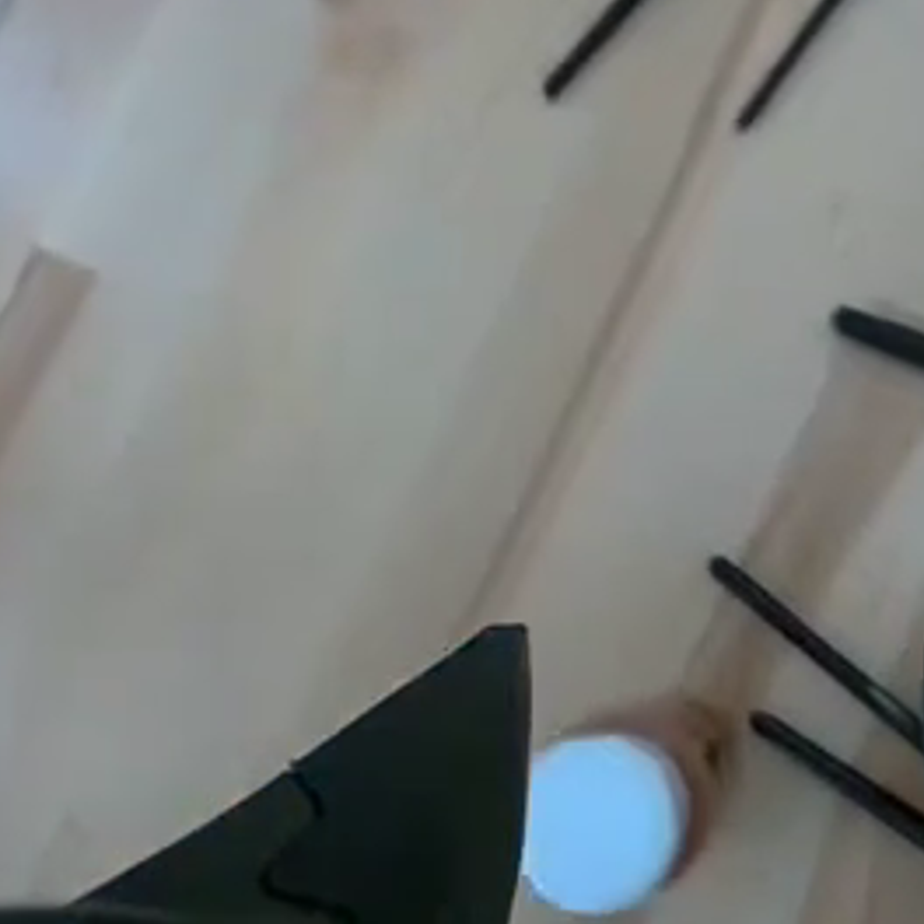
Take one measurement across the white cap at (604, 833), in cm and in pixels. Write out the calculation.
Actual size ≈ 2.7 cm
Edge pixels: (597, 911), (614, 736)
Size in pixels = sqrt((614 - 597)^2 + (911 - 736)^2) = 176 px
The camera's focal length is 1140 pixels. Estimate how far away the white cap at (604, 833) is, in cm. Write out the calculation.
Depth = focal length * actual size / size in pixels = 1140 * 2.7 / 176 = 17.5 cm
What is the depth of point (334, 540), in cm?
29.5
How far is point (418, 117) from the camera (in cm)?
30.6
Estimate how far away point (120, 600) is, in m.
0.302
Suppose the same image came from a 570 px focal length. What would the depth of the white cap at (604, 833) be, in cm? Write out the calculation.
Depth = focal length * actual size / size in pixels = 570 * 2.7 / 176 = 8.7 cm
